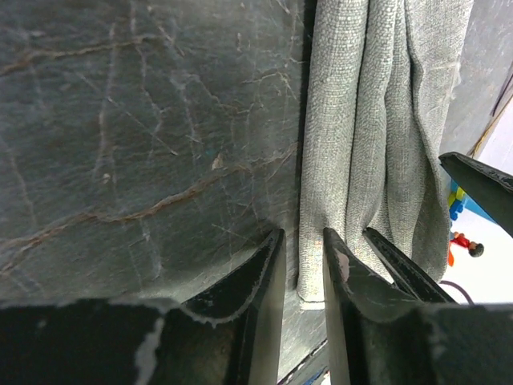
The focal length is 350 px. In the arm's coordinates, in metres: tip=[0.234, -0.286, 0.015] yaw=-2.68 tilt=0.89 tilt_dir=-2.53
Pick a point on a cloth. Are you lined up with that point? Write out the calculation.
Cloth: pixel (387, 42)
Spot straight below the gripper: (295, 232)
Error right in the picture ≈ 0.032 m
Error up in the picture ≈ 0.076 m
Picture right, in the arm's axes = (cos(yaw), sin(yaw)) = (cos(-2.68), sin(-2.68)) = (-0.895, -0.445)
Picture up, in the arm's axes = (-sin(yaw), cos(yaw)) = (0.445, -0.895)
Move = error right × picture right + error up × picture up = 0.032 × (-0.895, -0.445) + 0.076 × (0.445, -0.895) = (0.005, -0.082) m
Target = tip + move = (0.234, -0.286) + (0.005, -0.082) = (0.239, -0.368) m
Distance to move = √(0.005² + (-0.082)²) = 0.082 m
Lined up (within 0.02 m)? 0.082 ≥ 0.02, so no
